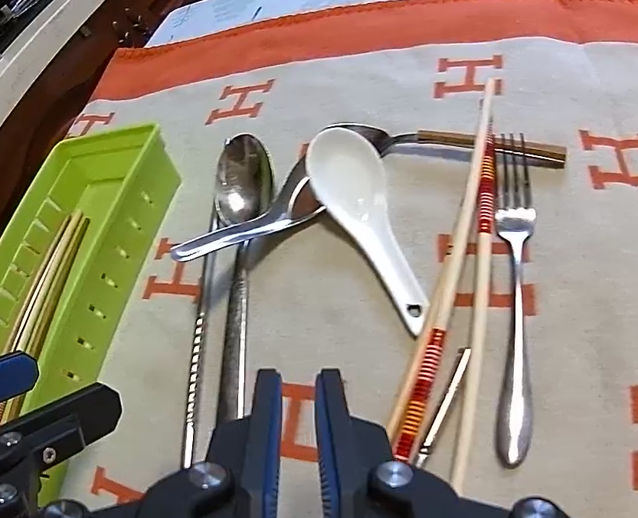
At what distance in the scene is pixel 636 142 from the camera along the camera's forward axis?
0.222 meters

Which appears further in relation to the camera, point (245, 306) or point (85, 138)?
point (85, 138)

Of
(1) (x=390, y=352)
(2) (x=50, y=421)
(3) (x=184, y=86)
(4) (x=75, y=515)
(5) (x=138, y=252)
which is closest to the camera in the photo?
(4) (x=75, y=515)

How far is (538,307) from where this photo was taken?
0.643 ft

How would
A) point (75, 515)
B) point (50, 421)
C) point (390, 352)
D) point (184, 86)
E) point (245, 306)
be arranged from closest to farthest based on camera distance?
point (75, 515), point (50, 421), point (390, 352), point (245, 306), point (184, 86)

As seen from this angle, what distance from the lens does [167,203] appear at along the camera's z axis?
30.9 centimetres

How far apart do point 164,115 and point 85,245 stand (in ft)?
0.446

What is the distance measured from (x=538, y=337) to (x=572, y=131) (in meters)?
0.131

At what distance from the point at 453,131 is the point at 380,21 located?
15.2cm

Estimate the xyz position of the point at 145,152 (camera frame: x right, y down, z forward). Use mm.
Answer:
(-110, -68, 277)

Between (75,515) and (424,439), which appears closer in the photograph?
(75,515)

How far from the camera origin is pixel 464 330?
20.3cm

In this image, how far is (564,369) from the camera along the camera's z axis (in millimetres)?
178

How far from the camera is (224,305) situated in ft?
0.826

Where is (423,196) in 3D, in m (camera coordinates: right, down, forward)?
(0.057, -0.034, 0.248)

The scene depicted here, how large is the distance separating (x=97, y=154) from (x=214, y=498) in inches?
12.69

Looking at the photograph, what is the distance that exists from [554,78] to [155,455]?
329 millimetres

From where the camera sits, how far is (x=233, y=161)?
0.277 meters

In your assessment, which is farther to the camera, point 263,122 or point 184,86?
point 184,86

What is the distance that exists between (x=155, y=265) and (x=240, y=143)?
0.094m

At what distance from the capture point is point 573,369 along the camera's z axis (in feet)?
0.579

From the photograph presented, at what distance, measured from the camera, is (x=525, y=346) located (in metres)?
0.188

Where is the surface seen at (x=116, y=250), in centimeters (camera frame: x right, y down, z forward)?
(-12.2, -0.5, 26.5)
